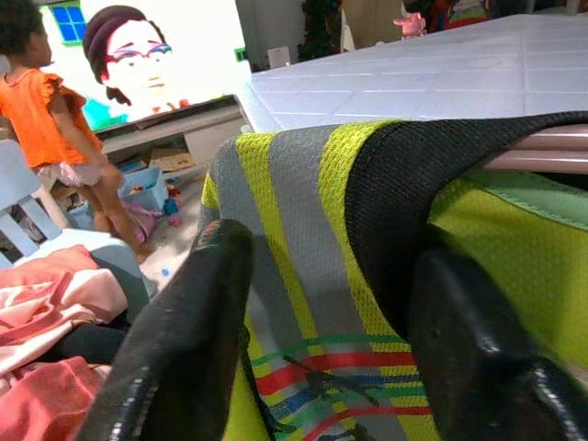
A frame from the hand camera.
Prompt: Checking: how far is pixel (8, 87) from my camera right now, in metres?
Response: It's 1.125 m away.

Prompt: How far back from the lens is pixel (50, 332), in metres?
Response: Roughly 0.359 m from the viewpoint.

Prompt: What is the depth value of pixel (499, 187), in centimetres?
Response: Estimated at 8.5 cm.

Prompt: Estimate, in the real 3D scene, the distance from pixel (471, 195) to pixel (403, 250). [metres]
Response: My estimate is 0.020 m.

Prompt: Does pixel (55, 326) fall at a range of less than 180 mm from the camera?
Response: no

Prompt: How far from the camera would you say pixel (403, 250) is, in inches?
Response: That's 3.5 in.

